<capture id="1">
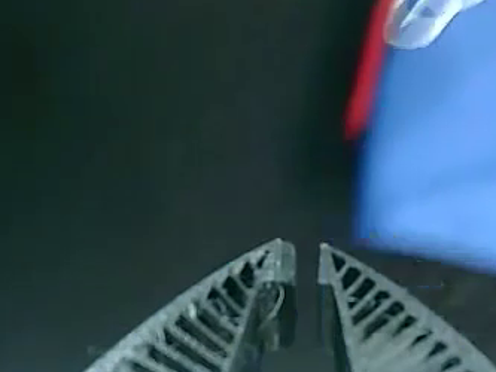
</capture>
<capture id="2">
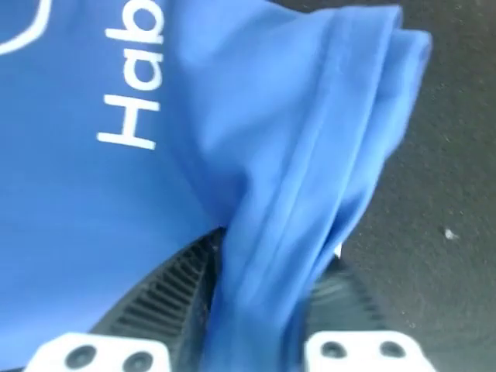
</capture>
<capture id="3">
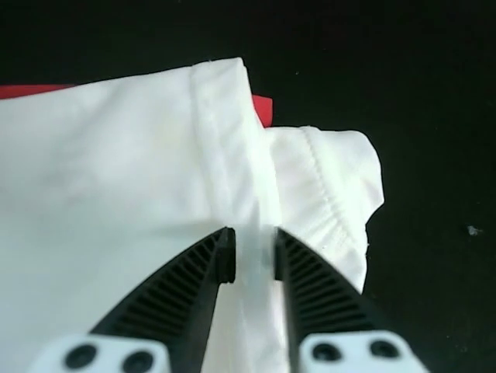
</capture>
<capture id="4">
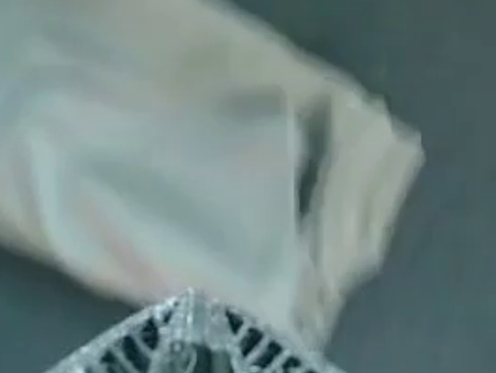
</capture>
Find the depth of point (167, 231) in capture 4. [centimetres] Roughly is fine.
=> It's 33 cm away.
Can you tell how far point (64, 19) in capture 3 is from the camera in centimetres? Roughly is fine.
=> Approximately 19 cm.
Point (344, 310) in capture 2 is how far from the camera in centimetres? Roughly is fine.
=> I'd say 9 cm.
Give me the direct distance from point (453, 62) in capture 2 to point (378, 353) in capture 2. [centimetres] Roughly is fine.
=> Just about 25 cm.
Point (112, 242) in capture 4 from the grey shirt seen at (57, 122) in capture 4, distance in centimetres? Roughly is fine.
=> Roughly 5 cm in a straight line.
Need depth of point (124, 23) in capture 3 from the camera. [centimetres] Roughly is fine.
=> I'd say 20 cm.
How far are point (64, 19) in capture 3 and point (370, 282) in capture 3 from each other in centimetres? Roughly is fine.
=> The distance is about 22 cm.
